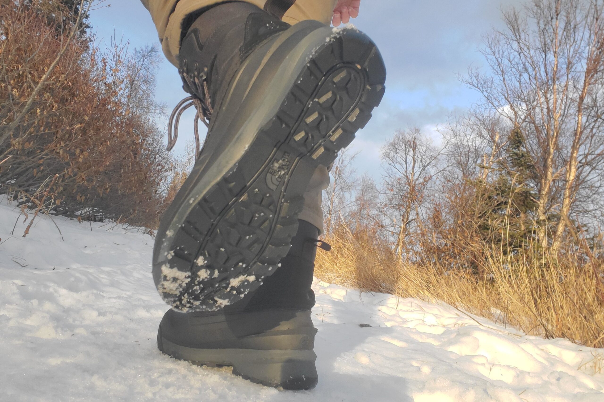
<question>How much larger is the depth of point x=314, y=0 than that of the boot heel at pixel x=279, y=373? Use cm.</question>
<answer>11cm</answer>
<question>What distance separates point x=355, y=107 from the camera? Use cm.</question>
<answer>50cm</answer>
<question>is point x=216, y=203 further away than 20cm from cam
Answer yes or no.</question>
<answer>yes</answer>
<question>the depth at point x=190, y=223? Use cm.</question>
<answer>45cm</answer>
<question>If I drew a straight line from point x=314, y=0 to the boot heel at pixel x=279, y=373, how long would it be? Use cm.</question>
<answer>45cm</answer>
